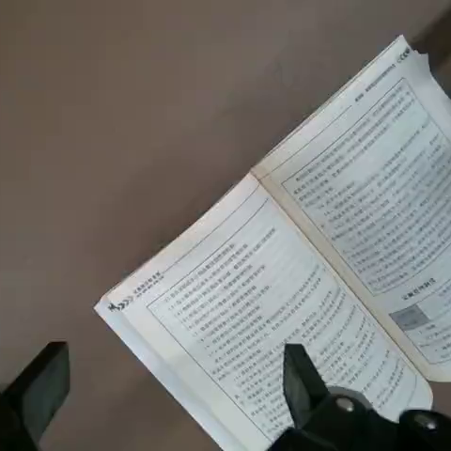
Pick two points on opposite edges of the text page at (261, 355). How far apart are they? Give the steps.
Real span ≈ 14.1 cm
Edge pixels: (204, 404), (345, 285)
Span in pixels = sqrt((345 - 204)^2 + (404 - 285)^2) = 185 px
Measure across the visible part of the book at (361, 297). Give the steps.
Real span ≈ 23.1 cm
Edge pixels: (250, 171), (433, 380)
Span in pixels = sqrt((433 - 250)^2 + (380 - 171)^2) = 278 px
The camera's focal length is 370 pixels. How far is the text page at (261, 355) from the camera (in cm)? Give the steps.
Distance from the camera = focal length * real span / span in pixels = 370 * 14.1 / 185 = 28.2 cm
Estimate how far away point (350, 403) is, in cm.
9.5
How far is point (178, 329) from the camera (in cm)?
26.2
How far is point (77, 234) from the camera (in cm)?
28.1
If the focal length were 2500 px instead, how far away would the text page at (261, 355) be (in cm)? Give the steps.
Distance from the camera = focal length * real span / span in pixels = 2500 * 14.1 / 185 = 190.5 cm
